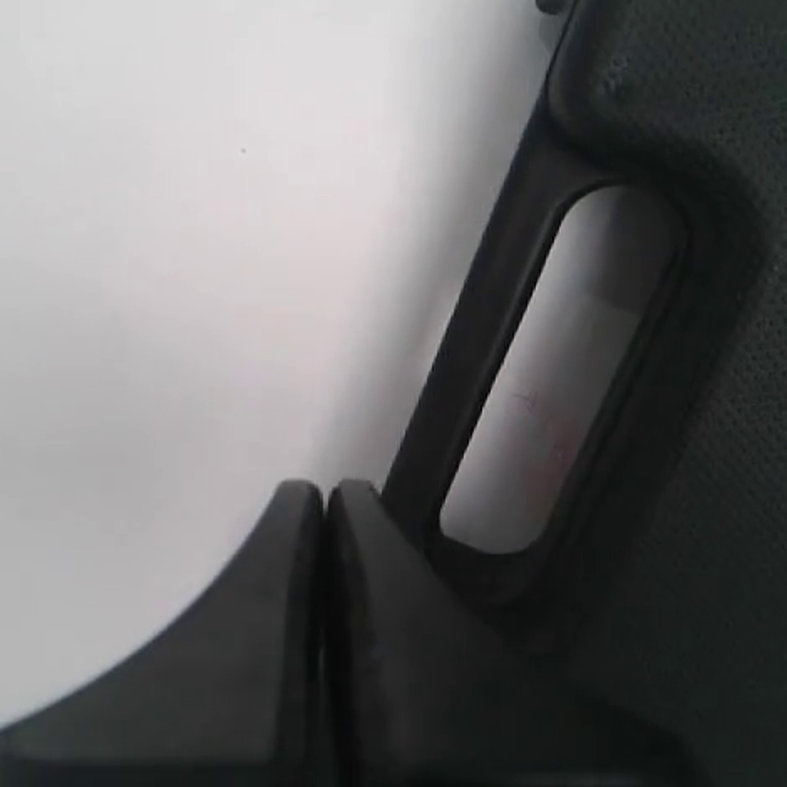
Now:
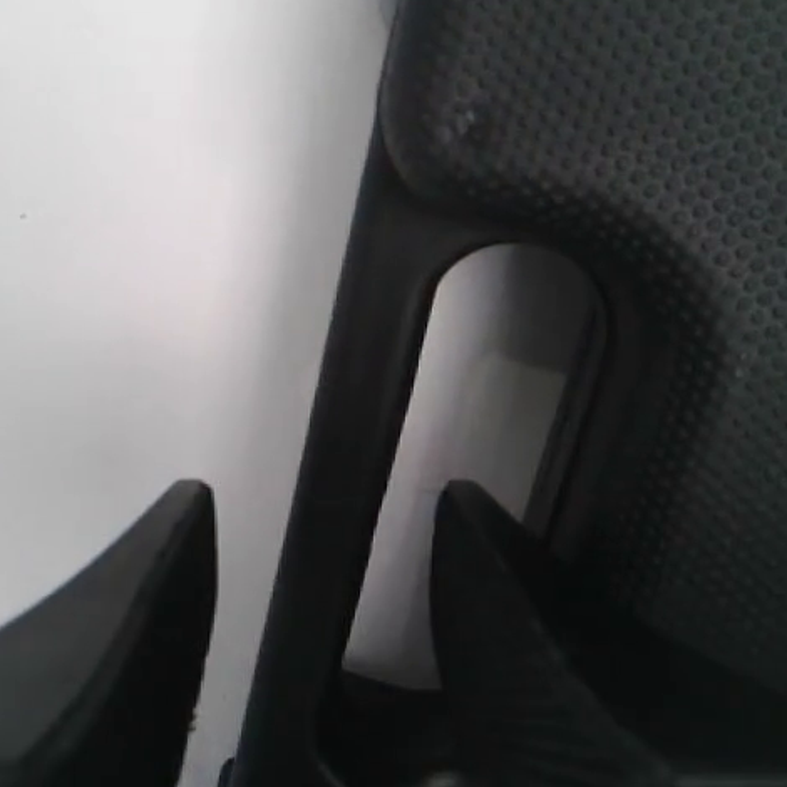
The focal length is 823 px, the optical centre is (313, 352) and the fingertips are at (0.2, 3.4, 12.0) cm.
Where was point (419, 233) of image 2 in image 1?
[561, 168]
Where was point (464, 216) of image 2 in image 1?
[598, 155]
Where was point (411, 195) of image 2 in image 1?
[563, 134]
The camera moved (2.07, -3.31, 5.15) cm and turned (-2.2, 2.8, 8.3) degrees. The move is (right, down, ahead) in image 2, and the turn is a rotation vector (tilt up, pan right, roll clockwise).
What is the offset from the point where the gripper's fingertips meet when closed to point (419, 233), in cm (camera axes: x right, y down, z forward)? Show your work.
Match in image 1: (561, 168)
Lens distortion: small
With the camera's turn undone = (561, 168) rotated by (2.2, -2.8, -8.3) degrees = (489, 106)
Shift in y = 106 − 233 = -127 px
Pixels from centre = 106 − 352 = -246 px
Depth = (focal length × move down − pixels from centre × move ahead) ÷ shift = (823 × (-3.31) − (-246) × 5.15) ÷ (-127) = (-2724.13 − (-1266.9)) ÷ (-127) = -1457.23 ÷ (-127) = 11.5 cm
Right of the camera = (x − centre x) × depth ÷ focal length = (419 − 313) × 11.5 ÷ 823 = 1.5 cm
Down from the camera = (y − centre y) × depth ÷ focal length = (233 − 352) × 11.5 ÷ 823 = -1.7 cm
Offset = (right, down, depth) − fingertips = (1.5, -1.7, 11.5) − (0.2, 3.4, 12.0) = (1.3, -5.1, -0.5) cm
Is that point where the fingertips would close? no
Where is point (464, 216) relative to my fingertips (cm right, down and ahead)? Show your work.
Match in image 1: (598, 155)
Lens distortion: small
With the camera's turn undone = (598, 155) rotated by (2.2, -2.8, -8.3) degrees = (523, 88)
Shift in y = 88 − 216 = -128 px
Pixels from centre = 88 − 352 = -264 px
Depth = (focal length × move down − pixels from centre × move ahead) ÷ shift = (823 × (-3.31) − (-264) × 5.15) ÷ (-128) = (-2724.13 − (-1359.6)) ÷ (-128) = -1364.53 ÷ (-128) = 10.7 cm
Right of the camera = (x − centre x) × depth ÷ focal length = (464 − 313) × 10.7 ÷ 823 = 2.0 cm
Down from the camera = (y − centre y) × depth ÷ focal length = (216 − 352) × 10.7 ÷ 823 = -1.8 cm
Offset = (right, down, depth) − fingertips = (2.0, -1.8, 10.7) − (0.2, 3.4, 12.0) = (1.8, -5.2, -1.3) cm
Is that point where the fingertips would close? no
